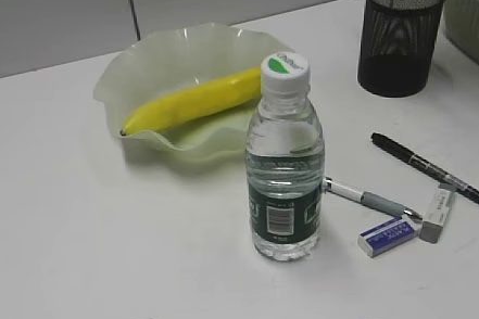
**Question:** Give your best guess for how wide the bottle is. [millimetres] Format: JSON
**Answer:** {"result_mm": 56}

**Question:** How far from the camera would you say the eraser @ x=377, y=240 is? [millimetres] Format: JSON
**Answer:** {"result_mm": 443}

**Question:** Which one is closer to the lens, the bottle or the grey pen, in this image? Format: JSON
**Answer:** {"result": "bottle"}

